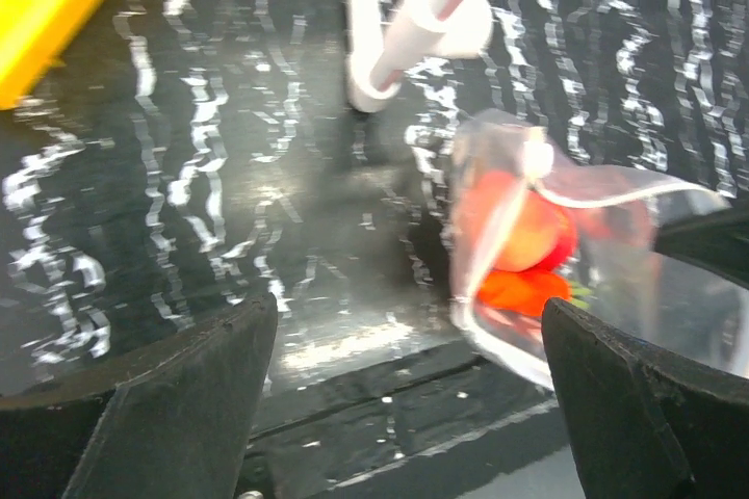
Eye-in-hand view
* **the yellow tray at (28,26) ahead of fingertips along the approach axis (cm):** 21.2
